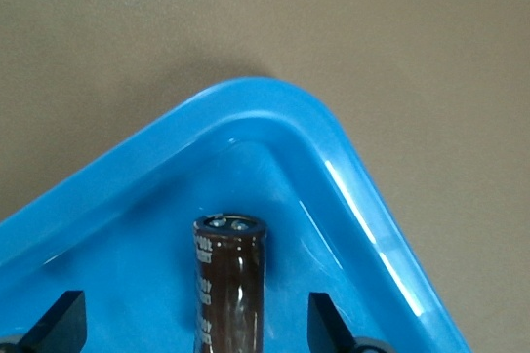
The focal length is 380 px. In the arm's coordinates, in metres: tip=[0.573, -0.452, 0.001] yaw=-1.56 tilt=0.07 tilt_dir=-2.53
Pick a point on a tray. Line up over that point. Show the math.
Tray: at (253, 146)
Going straight down, the gripper lands at: (197, 312)
Gap right in the image ~ 0.026 m
Gap up in the image ~ 0.072 m
Image right, in the arm's axes = (cos(yaw), sin(yaw)) = (cos(-1.56), sin(-1.56)) = (0.011, -1.000)
Image up, in the arm's axes = (-sin(yaw), cos(yaw)) = (1.000, 0.011)
Move = gap right * image right + gap up * image up = 0.026 * (0.011, -1.000) + 0.072 * (1.000, 0.011) = (0.072, -0.025) m
Target = tip + move = (0.573, -0.452) + (0.072, -0.025) = (0.645, -0.477) m
Distance to move = sqrt(0.072**2 + (-0.025)**2) = 0.076 m
Lined up before the move (within 0.02 m)? 0.076 >= 0.02, so no
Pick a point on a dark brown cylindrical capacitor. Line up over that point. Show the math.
Dark brown cylindrical capacitor: at (227, 239)
Going straight down, the gripper lands at: (197, 312)
Gap right in the image ~ 0.012 m
Gap up in the image ~ 0.042 m
Image right, in the arm's axes = (cos(yaw), sin(yaw)) = (cos(-1.56), sin(-1.56)) = (0.011, -1.000)
Image up, in the arm's axes = (-sin(yaw), cos(yaw)) = (1.000, 0.011)
Move = gap right * image right + gap up * image up = 0.012 * (0.011, -1.000) + 0.042 * (1.000, 0.011) = (0.042, -0.012) m
Target = tip + move = (0.573, -0.452) + (0.042, -0.012) = (0.615, -0.464) m
Distance to move = sqrt(0.042**2 + (-0.012)**2) = 0.044 m
Lined up before the move (within 0.02 m)? 0.044 >= 0.02, so no
